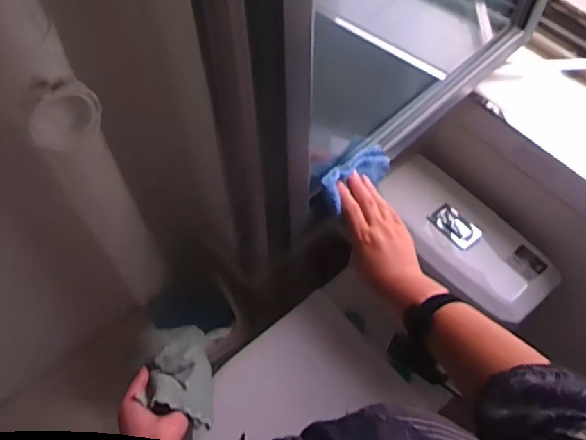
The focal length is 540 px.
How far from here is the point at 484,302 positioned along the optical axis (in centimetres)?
87.3

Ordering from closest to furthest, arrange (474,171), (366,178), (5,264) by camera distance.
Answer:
(366,178)
(474,171)
(5,264)

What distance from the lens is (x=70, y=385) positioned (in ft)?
5.15

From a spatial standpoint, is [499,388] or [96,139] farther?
[96,139]

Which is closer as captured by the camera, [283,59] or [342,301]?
[283,59]

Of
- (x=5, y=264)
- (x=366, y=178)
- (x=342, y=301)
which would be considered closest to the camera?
(x=366, y=178)

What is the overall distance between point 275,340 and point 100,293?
0.68 metres

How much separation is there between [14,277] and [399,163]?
110.7 centimetres

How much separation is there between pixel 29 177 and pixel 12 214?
4.51 inches

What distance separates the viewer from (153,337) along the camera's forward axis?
693mm

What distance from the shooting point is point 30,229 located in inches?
57.83

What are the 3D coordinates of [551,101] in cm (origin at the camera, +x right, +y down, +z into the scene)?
(44.5, -20.3, 93.3)

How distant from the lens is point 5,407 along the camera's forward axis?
59.39 inches

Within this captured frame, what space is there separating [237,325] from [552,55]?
3.000 feet

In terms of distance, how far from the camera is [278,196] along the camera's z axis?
572 millimetres

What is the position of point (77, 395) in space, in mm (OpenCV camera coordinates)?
(-635, 516, 1576)

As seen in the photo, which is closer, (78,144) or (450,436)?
(450,436)

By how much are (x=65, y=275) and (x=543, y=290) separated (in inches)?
49.05

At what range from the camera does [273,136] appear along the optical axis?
0.49 meters

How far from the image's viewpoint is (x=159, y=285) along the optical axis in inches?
55.79

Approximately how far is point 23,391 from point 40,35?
117.4 centimetres

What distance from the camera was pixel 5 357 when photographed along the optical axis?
4.958 feet

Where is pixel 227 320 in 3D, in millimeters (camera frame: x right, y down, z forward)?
(-168, 258, 1384)
